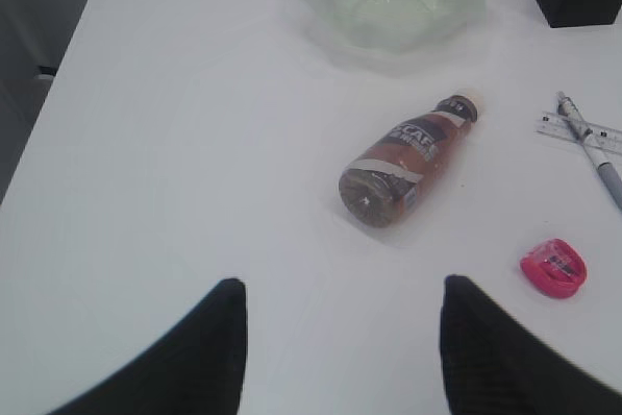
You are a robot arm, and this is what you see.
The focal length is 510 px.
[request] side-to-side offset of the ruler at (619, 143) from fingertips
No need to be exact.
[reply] Right 24 cm.
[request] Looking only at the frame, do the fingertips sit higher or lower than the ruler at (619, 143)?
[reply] Lower.
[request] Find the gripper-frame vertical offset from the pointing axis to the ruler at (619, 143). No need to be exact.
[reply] Down 6 cm.
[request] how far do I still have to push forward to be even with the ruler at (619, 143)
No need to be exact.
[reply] 33 cm.
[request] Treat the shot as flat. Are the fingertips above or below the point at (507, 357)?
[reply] Above.
